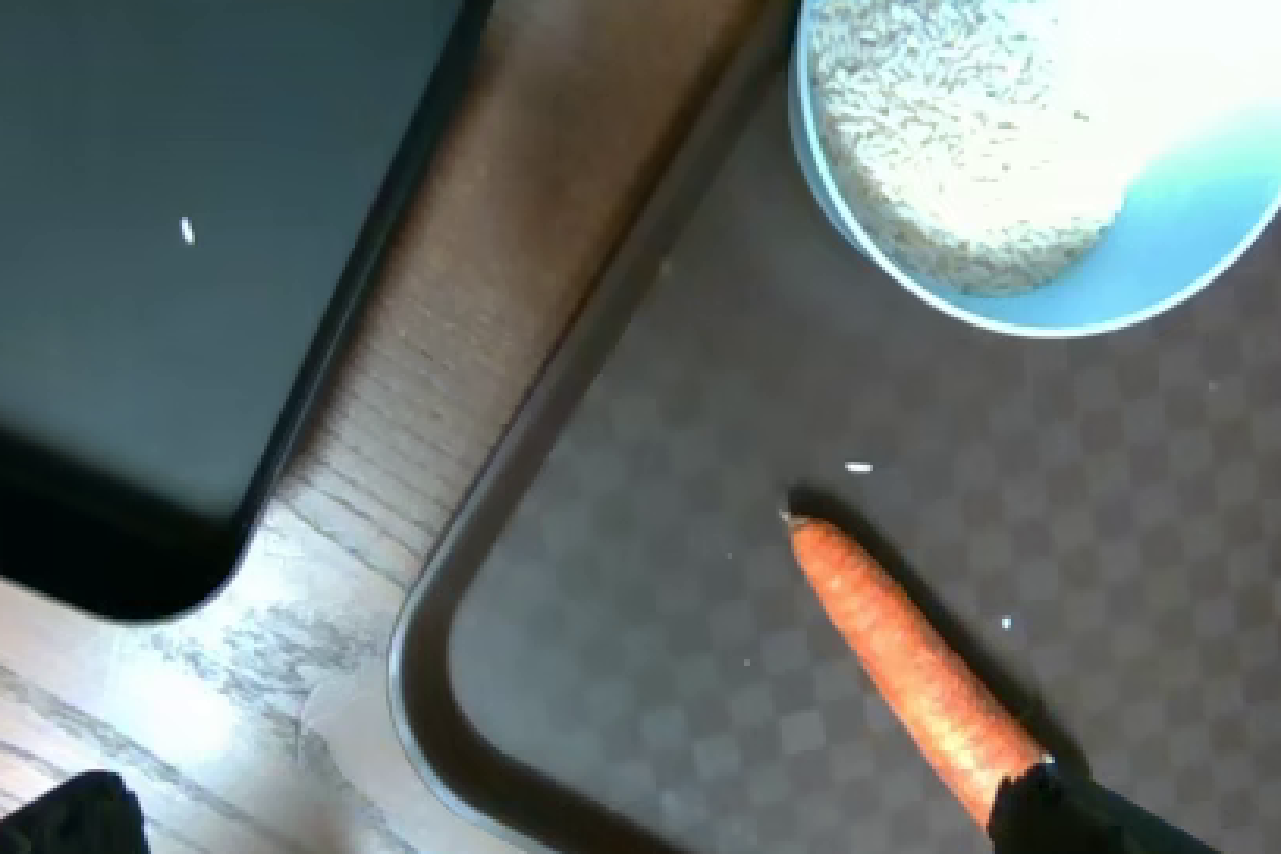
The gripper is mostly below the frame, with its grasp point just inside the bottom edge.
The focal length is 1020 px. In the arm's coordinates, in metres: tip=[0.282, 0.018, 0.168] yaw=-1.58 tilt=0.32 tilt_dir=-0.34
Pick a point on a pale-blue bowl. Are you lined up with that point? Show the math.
Pale-blue bowl: at (1200, 4)
Going straight down, the gripper lands at: (491, 494)
Gap right in the picture ≈ 0.166 m
Gap up in the picture ≈ 0.121 m
Picture right, in the arm's axes = (cos(yaw), sin(yaw)) = (cos(-1.58), sin(-1.58)) = (-0.009, -1.000)
Picture up, in the arm's axes = (-sin(yaw), cos(yaw)) = (1.000, -0.009)
Move = gap right * picture right + gap up * picture up = 0.166 * (-0.009, -1.000) + 0.121 * (1.000, -0.009) = (0.120, -0.167) m
Target = tip + move = (0.282, 0.018) + (0.120, -0.167) = (0.402, -0.149) m
Distance to move = sqrt(0.120^2 + (-0.167)^2) = 0.206 m
Lined up (within 0.02 m)? 0.206 >= 0.02, so no
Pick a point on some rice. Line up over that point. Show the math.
Rice: at (978, 177)
Going straight down, the gripper lands at: (491, 494)
Gap right in the picture ≈ 0.118 m
Gap up in the picture ≈ 0.080 m
Picture right, in the arm's axes = (cos(yaw), sin(yaw)) = (cos(-1.58), sin(-1.58)) = (-0.009, -1.000)
Picture up, in the arm's axes = (-sin(yaw), cos(yaw)) = (1.000, -0.009)
Move = gap right * picture right + gap up * picture up = 0.118 * (-0.009, -1.000) + 0.080 * (1.000, -0.009) = (0.079, -0.119) m
Target = tip + move = (0.282, 0.018) + (0.079, -0.119) = (0.361, -0.101) m
Distance to move = sqrt(0.079^2 + (-0.119)^2) = 0.143 m
Lined up to begin with (within 0.02 m)? 0.143 >= 0.02, so no
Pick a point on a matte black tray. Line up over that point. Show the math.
Matte black tray: at (1207, 510)
Going straight down, the gripper lands at: (491, 494)
Gap right in the picture ≈ 0.201 m
Gap up in the picture ≈ -0.007 m
Picture right, in the arm's axes = (cos(yaw), sin(yaw)) = (cos(-1.58), sin(-1.58)) = (-0.009, -1.000)
Picture up, in the arm's axes = (-sin(yaw), cos(yaw)) = (1.000, -0.009)
Move = gap right * picture right + gap up * picture up = 0.201 * (-0.009, -1.000) + (-0.007) * (1.000, -0.009) = (-0.009, -0.201) m
Target = tip + move = (0.282, 0.018) + (-0.009, -0.201) = (0.273, -0.183) m
Distance to move = sqrt((-0.009)^2 + (-0.201)^2) = 0.201 m
Lined up to begin with (within 0.02 m)? 0.201 >= 0.02, so no
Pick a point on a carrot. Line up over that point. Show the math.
Carrot: at (971, 739)
Going straight down, the gripper lands at: (491, 494)
Gap right in the picture ≈ 0.125 m
Gap up in the picture ≈ -0.063 m
Picture right, in the arm's axes = (cos(yaw), sin(yaw)) = (cos(-1.58), sin(-1.58)) = (-0.009, -1.000)
Picture up, in the arm's axes = (-sin(yaw), cos(yaw)) = (1.000, -0.009)
Move = gap right * picture right + gap up * picture up = 0.125 * (-0.009, -1.000) + (-0.063) * (1.000, -0.009) = (-0.064, -0.124) m
Target = tip + move = (0.282, 0.018) + (-0.064, -0.124) = (0.218, -0.106) m
Distance to move = sqrt((-0.064)^2 + (-0.124)^2) = 0.140 m
Lined up to begin with (within 0.02 m)? 0.140 >= 0.02, so no
